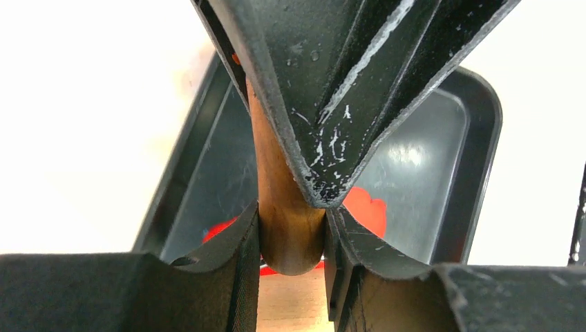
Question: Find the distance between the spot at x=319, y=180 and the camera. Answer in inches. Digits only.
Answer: 3.5

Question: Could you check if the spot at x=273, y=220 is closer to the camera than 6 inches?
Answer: Yes.

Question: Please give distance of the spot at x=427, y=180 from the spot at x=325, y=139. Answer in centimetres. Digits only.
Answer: 21.1

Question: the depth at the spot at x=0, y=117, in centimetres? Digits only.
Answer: 22.3

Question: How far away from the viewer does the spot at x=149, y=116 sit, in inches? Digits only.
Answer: 9.4

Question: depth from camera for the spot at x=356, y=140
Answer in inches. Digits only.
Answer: 3.4

